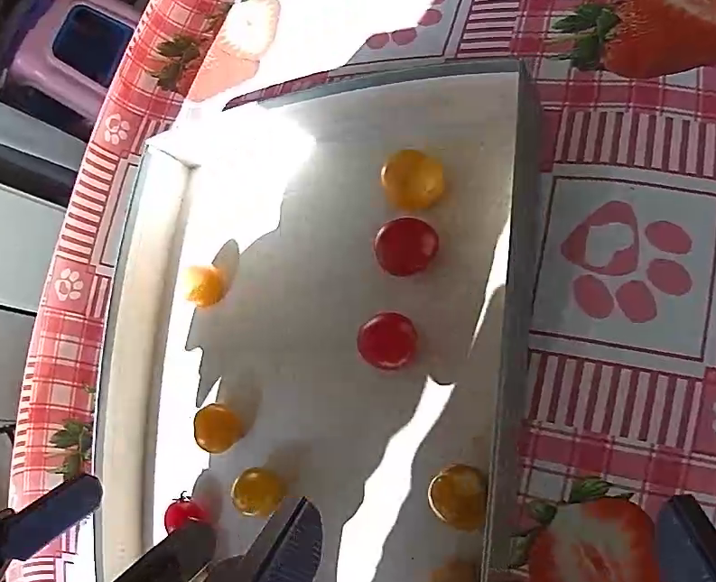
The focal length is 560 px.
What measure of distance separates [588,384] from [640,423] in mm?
23

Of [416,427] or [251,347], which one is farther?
[251,347]

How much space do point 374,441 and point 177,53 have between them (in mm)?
276

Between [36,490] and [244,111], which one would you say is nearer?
[244,111]

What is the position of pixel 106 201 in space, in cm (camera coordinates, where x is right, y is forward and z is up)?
(-15.4, 31.0, 5.6)

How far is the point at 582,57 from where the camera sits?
0.684 ft

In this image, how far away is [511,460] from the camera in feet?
0.557

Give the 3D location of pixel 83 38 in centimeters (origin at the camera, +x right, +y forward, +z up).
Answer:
(-76.7, 125.3, 68.0)

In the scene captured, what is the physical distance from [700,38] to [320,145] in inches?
6.97

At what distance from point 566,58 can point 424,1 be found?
0.090 m

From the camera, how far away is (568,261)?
0.190m

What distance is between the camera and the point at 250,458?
24.1 centimetres

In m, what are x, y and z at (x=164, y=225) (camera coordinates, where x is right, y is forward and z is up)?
(-0.111, 0.304, 0.039)

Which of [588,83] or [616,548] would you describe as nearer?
[616,548]

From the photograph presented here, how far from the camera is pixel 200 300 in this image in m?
0.268

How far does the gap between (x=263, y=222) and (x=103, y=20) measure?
1.410 m

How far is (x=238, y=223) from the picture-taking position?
28.0 cm

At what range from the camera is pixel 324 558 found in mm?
211

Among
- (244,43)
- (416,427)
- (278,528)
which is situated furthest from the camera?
(244,43)

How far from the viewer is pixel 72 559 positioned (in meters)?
0.291

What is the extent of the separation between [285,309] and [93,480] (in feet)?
0.383

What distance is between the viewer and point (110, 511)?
261 mm

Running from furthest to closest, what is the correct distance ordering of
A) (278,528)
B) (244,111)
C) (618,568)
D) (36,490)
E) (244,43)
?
(244,43) → (36,490) → (244,111) → (618,568) → (278,528)
